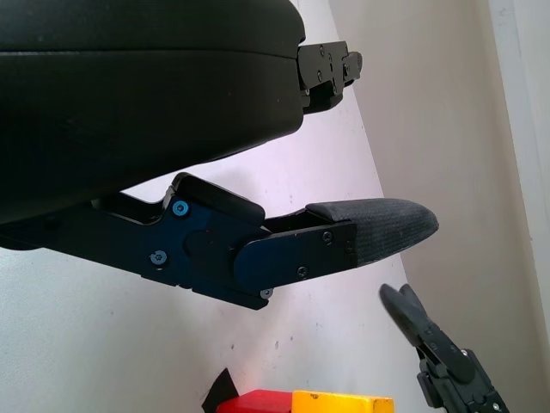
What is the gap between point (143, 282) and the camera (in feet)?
0.593

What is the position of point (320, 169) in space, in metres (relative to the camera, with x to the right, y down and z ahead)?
(0.050, -0.038, 0.371)

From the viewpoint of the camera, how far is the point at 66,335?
147mm

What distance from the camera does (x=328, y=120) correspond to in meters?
0.412

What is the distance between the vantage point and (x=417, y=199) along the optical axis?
533 mm

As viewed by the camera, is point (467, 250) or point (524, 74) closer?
point (524, 74)

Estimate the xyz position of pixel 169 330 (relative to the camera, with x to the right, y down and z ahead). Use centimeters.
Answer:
(-5.9, 7.2, 18.9)

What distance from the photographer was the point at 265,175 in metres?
0.285

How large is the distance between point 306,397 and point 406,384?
39.4 cm

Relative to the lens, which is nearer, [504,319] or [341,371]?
[341,371]

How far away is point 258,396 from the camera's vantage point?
0.217 meters

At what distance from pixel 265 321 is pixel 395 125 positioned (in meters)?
0.372

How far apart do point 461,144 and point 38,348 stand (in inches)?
20.45

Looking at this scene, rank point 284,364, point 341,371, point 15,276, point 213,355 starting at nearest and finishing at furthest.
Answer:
point 15,276 < point 213,355 < point 284,364 < point 341,371

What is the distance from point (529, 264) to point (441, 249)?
4.82 inches

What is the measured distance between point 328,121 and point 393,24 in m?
0.176

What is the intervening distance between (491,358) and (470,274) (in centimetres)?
17.6

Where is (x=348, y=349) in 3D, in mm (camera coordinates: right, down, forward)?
(80, 158, 363)

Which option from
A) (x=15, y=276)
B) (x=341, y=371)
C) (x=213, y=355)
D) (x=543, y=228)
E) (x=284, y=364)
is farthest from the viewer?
(x=543, y=228)

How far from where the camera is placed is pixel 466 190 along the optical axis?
1.644 ft

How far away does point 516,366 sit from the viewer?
1.916 feet

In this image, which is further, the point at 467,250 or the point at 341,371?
the point at 467,250

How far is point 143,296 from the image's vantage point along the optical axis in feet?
0.587
